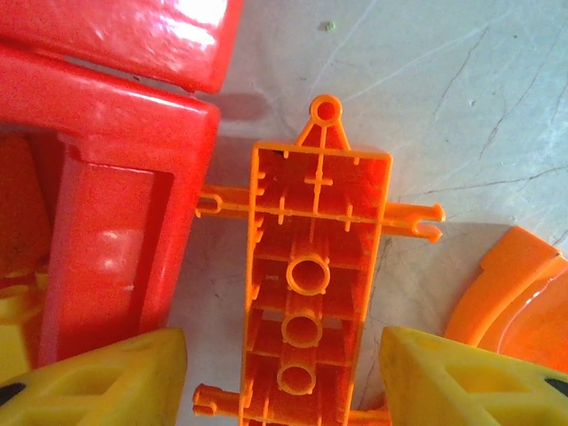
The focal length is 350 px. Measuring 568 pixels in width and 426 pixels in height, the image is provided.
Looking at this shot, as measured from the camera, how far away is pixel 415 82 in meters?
0.093

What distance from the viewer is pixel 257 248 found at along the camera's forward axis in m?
0.092

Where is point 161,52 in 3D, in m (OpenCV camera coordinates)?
(-0.019, -0.026, 0.056)

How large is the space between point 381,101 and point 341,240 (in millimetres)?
40

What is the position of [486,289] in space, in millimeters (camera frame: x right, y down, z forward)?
(62, 22, 103)

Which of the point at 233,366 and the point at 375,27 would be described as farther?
the point at 233,366

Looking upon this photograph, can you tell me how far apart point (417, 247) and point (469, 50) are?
0.056 m

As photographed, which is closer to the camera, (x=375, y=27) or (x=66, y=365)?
(x=66, y=365)

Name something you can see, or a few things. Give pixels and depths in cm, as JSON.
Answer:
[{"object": "orange arch", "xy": [524, 294], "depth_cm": 9.9}, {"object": "orange brick", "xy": [315, 284], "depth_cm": 8.9}]

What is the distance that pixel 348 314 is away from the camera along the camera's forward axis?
0.093 meters

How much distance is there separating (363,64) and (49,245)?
0.359 ft

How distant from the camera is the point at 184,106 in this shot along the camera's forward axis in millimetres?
66

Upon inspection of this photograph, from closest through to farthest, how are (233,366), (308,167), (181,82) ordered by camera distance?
(181,82), (308,167), (233,366)

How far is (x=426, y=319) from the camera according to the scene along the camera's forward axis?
112 mm

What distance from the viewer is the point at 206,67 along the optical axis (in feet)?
0.206

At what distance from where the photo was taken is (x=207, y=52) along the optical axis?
0.203 ft

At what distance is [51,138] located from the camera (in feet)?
0.340

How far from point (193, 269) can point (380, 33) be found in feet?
0.294
